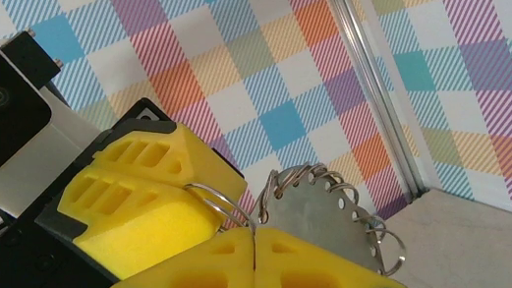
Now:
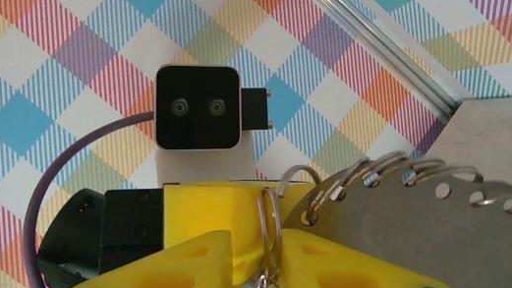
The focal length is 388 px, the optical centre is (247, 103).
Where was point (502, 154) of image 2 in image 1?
[455, 245]
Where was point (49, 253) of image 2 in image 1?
moved
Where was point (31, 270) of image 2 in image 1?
moved
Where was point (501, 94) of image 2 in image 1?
[467, 196]
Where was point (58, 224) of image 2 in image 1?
moved
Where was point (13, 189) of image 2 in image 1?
hidden
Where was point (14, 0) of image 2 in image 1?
out of view
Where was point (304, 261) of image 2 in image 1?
on the gripper
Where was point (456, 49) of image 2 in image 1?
[449, 145]
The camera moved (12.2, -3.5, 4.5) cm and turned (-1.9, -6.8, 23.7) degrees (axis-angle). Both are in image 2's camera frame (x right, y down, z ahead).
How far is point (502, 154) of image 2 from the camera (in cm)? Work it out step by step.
Match in image 1: (455, 245)
Lens distortion: small
Without the rotation = (455, 245) rotated by (1.9, 6.8, -23.7) degrees = (557, 130)
Parallax in x = 557 - 502 = 55 px
Pixels from centre = 557 - 247 = 310 px
Depth = (focal length * move right - pixels from centre * move ahead) / parallax = (388 * 12.2 - 310 * 4.5) / 55 = (4733.6 - 1395) / 55 = 3338.6 / 55 = 60.7 cm
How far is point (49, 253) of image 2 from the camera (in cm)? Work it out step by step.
Match in image 1: it moved, so can't triangulate
Estimated depth ~ 21.3 cm
